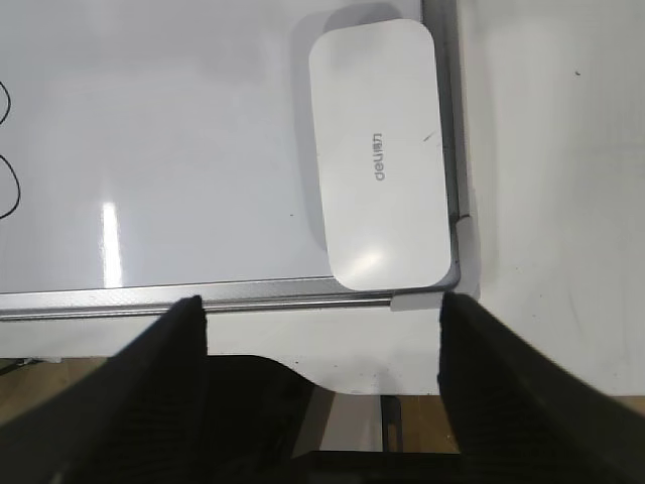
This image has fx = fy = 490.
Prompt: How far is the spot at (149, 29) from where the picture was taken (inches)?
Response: The camera is 11.5 inches from the spot at (149, 29).

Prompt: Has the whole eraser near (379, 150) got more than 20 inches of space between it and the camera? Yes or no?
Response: no

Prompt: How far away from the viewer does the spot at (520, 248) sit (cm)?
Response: 28.1 centimetres.

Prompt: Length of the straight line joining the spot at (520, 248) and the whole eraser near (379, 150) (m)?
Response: Just about 0.103 metres.

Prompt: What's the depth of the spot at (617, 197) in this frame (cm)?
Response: Looks like 27.1 centimetres.

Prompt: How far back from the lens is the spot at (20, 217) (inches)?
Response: 12.5 inches or so.

